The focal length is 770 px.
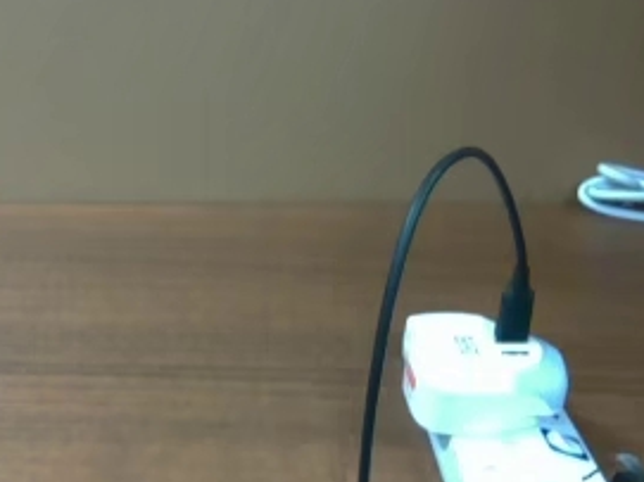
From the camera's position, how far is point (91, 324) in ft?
1.519

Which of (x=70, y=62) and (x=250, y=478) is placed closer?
(x=250, y=478)

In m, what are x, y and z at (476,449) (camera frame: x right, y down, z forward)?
(0.067, 0.092, 0.352)

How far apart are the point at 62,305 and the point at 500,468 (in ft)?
0.930

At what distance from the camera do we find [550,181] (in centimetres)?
67.7

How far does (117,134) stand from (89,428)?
0.957ft

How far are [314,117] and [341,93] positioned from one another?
2.8 centimetres

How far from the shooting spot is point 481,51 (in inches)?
24.26

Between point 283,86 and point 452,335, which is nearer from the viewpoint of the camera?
point 452,335

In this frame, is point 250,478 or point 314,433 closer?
point 250,478

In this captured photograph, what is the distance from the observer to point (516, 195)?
0.679 m

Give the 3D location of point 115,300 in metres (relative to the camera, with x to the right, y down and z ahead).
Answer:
(-0.135, 0.039, 0.491)

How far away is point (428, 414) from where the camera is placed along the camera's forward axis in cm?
36.0

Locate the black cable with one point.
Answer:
(369, 426)

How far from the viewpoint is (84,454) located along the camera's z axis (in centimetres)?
36.3

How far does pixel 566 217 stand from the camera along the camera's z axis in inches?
25.83

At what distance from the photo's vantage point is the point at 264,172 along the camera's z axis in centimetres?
63.7

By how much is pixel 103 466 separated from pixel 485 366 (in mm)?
183
